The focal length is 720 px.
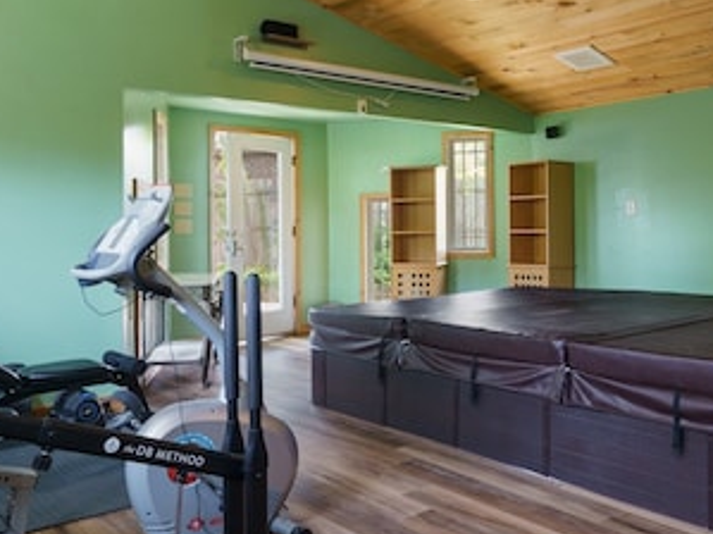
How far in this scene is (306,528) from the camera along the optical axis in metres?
2.92

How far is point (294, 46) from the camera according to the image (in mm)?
5448

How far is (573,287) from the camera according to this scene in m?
6.54

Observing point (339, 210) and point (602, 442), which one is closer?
point (602, 442)

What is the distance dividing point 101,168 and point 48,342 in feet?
3.73

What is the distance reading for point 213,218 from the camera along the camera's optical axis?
7493mm

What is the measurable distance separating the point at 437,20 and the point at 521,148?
1.96 meters

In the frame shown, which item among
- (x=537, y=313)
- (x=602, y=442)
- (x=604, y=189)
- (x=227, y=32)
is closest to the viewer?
(x=602, y=442)

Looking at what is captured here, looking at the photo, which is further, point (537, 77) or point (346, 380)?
point (537, 77)

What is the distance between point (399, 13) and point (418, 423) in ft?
10.1

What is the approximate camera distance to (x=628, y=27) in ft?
15.6

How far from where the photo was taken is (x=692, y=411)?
274 cm

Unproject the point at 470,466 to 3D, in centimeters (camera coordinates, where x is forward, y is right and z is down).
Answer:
(361, 59, 100)

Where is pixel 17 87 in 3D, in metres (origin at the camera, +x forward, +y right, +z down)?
(4.57, -2.02, -1.10)

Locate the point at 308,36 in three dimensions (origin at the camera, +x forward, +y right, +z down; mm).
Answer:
(5510, -346, -1772)

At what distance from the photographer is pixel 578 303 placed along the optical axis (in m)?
4.79

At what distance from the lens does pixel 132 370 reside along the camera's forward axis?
159 inches

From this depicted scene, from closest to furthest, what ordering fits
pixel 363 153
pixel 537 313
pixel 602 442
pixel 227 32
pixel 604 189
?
pixel 602 442, pixel 537 313, pixel 227 32, pixel 604 189, pixel 363 153

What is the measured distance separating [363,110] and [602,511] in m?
3.77

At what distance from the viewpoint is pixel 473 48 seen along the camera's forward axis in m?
5.72

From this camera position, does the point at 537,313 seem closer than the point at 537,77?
Yes

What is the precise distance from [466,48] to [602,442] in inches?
146

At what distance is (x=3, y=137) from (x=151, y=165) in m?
2.02
